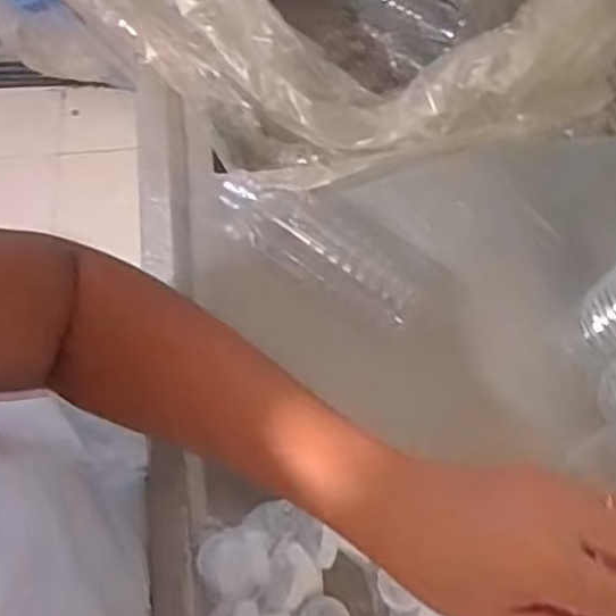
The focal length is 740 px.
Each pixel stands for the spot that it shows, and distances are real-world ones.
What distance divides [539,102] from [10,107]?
1.354 meters

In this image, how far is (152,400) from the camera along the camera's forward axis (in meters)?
0.403

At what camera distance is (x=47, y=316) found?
39.9cm

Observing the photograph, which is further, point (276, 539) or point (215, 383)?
point (276, 539)

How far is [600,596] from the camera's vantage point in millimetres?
303

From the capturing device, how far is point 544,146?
605mm

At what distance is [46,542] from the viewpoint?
315 millimetres

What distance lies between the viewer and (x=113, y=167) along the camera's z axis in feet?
5.250

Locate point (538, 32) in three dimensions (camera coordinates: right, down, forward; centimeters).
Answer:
(18.2, -21.8, 56.8)

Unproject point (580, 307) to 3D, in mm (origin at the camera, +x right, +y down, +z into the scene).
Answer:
(203, -1, 551)

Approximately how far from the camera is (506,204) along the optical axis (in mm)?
604

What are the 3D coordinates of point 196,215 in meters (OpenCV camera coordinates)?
(-0.095, -0.080, 0.630)

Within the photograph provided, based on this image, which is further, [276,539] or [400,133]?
[400,133]

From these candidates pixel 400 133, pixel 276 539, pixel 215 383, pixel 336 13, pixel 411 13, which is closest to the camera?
pixel 215 383

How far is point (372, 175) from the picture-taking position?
574 mm

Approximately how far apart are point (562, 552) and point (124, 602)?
25.5 centimetres

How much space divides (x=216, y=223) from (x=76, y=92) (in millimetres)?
1131

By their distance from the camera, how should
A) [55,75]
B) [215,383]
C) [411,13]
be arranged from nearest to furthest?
[215,383], [411,13], [55,75]

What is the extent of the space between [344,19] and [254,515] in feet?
2.358

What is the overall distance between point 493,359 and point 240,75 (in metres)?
0.302

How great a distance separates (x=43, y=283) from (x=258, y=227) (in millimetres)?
193

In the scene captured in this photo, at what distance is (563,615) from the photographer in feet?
1.046

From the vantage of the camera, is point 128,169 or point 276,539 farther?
point 128,169
